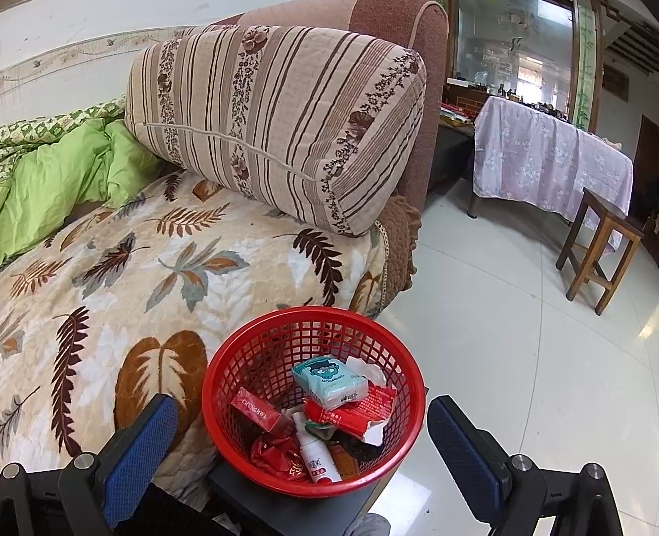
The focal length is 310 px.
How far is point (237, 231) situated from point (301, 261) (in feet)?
0.457

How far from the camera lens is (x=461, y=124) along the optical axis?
208.4cm

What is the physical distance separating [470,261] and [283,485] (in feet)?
4.318

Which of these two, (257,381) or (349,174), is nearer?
(257,381)

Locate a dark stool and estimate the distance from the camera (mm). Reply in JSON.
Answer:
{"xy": [304, 515], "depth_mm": 285}

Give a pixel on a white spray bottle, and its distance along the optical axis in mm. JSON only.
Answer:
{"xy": [316, 454], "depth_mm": 276}

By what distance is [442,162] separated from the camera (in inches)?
64.74

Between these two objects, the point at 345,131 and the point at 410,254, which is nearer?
the point at 345,131

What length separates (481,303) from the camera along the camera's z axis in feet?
3.451

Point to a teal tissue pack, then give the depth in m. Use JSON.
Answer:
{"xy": [331, 379], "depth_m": 0.283}

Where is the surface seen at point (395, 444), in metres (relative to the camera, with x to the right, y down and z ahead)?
(0.060, 0.150, 0.226)

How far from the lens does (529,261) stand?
1346mm

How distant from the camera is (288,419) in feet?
0.953

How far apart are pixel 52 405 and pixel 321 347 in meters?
0.333

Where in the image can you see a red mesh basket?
(229, 362)

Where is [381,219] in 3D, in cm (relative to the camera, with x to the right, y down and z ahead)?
(9.8, -9.3, 56.7)

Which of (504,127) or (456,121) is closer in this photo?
(504,127)

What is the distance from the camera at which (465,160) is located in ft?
6.572

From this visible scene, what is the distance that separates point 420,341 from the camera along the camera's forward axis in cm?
88.6

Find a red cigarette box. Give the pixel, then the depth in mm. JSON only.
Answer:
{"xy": [257, 412], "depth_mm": 272}

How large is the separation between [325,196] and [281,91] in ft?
0.617

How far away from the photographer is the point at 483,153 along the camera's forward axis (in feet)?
4.880

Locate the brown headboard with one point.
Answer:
[398, 25]
